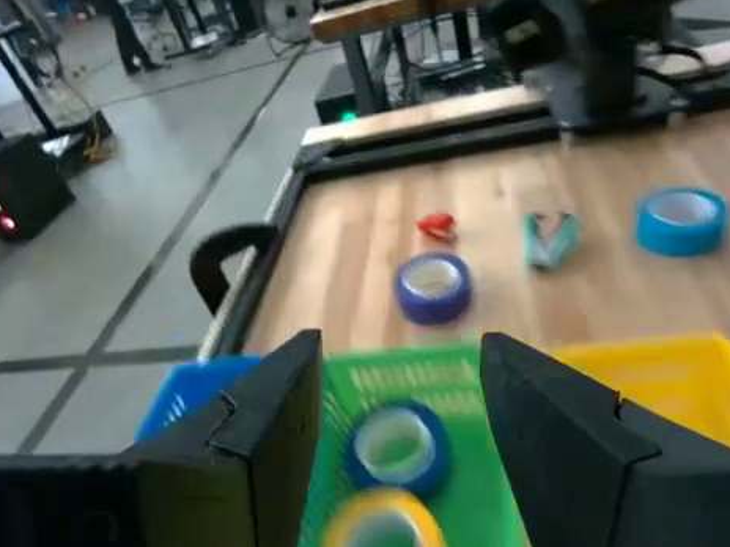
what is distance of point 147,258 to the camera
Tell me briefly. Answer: Somewhere near 256.1 cm.
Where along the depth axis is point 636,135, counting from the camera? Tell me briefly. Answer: Roughly 54.5 cm from the viewpoint.
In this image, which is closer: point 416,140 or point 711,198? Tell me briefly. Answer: Looks like point 711,198.
